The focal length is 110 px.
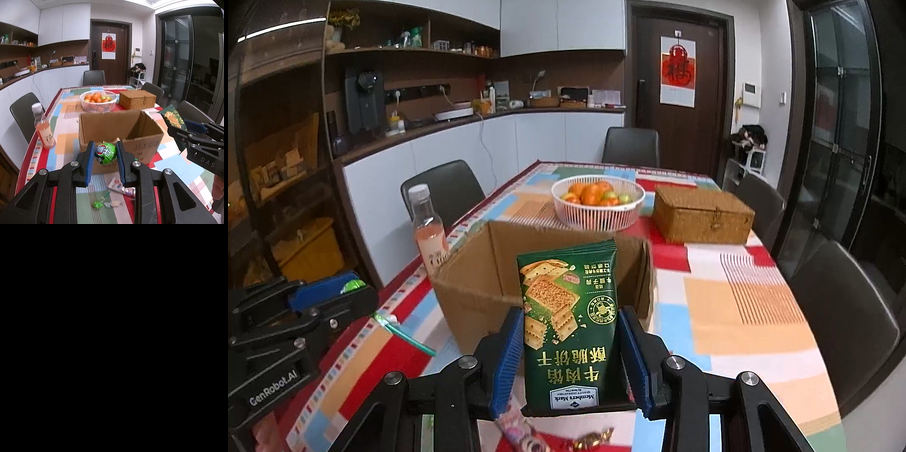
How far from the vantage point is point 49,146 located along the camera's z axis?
0.369 metres

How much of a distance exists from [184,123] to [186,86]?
1574 millimetres

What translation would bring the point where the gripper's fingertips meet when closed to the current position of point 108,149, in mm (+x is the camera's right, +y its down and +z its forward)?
(6, -2, -24)

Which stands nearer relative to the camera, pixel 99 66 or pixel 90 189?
pixel 90 189

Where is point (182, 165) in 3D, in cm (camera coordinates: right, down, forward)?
(29.9, 21.3, 32.6)

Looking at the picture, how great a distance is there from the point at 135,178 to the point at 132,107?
0.649 meters

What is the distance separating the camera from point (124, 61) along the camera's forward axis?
8.058ft

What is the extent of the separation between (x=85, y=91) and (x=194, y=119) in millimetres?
1029

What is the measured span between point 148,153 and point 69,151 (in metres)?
0.297

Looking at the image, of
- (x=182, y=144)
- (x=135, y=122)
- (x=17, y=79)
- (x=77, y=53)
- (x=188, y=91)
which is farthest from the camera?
(x=77, y=53)

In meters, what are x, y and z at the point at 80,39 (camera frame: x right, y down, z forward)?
(-0.551, -1.353, 1.572)

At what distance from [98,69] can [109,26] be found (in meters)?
1.141

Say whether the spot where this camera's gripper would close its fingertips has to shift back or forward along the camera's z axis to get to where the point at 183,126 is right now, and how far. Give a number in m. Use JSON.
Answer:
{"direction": "forward", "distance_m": 0.040}

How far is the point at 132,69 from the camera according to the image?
232.4cm

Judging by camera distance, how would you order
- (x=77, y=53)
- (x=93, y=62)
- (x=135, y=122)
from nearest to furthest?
(x=135, y=122), (x=77, y=53), (x=93, y=62)

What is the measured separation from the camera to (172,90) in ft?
5.533

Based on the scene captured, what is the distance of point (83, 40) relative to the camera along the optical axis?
1.684 metres

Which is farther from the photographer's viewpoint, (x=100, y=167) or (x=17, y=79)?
(x=17, y=79)

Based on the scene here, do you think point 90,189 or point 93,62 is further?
point 93,62

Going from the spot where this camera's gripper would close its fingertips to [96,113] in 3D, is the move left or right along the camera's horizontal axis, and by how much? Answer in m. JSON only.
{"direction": "left", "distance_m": 0.046}

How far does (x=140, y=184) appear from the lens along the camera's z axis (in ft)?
0.173

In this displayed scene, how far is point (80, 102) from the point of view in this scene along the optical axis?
2.683 feet

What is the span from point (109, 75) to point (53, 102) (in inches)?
78.00

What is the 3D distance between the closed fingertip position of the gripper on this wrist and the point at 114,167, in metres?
0.208

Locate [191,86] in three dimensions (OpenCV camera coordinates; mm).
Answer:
(1243, -414, 1274)

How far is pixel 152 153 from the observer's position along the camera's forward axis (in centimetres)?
30.6

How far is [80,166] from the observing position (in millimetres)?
72
